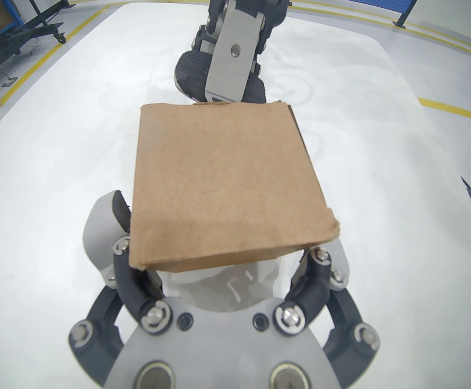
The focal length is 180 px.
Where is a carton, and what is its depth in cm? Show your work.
Position in the image: (228, 176)
Edge pixels: (133, 188), (319, 185)
Span in the image = sqrt((319 - 133)^2 + (188 - 185)^2) = 186 px
True span ≈ 8.4 cm
Distance from the camera = focal length * true span / span in the image = 180 * 8.4 / 186 = 8.1 cm
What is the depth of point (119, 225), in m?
0.082
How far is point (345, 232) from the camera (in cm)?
15.4
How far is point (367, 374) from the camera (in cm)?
10.6
